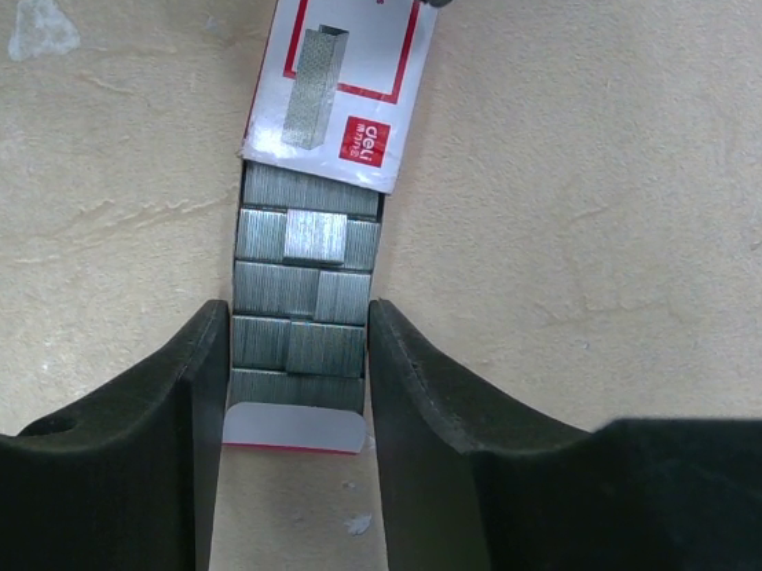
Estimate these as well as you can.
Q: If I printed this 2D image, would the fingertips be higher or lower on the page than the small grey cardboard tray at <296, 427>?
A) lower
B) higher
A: B
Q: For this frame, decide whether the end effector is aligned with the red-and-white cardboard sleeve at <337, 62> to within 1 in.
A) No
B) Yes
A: A
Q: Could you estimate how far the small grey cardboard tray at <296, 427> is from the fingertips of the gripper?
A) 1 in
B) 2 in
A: A
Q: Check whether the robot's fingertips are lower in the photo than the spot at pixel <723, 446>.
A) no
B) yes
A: A
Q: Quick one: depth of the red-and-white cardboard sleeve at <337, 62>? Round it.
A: 5 in
